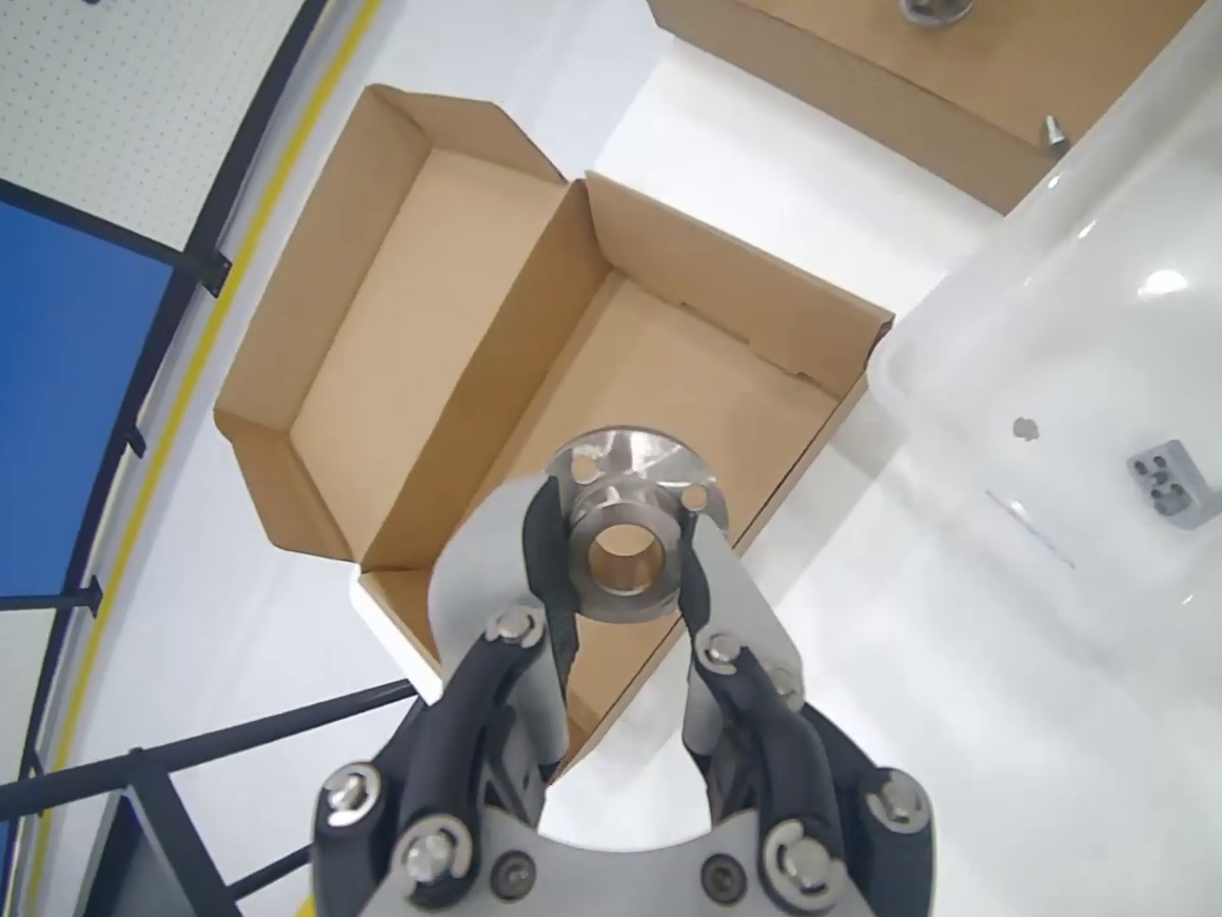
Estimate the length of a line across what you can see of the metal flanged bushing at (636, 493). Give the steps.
True size ≈ 5.3 cm
Edge pixels: (621, 427), (665, 614)
Size in the image = √((665 − 621)² + (614 − 427)²) = 192 px
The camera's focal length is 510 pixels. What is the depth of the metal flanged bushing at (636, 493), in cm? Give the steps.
Depth = focal length × true size ÷ size in the image = 510 × 5.3 ÷ 192 = 14.1 cm
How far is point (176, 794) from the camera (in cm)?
37.1
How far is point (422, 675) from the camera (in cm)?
41.6
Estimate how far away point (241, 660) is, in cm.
132.9
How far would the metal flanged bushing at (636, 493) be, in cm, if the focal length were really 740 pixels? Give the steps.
Depth = focal length × true size ÷ size in the image = 740 × 5.3 ÷ 192 = 20.4 cm
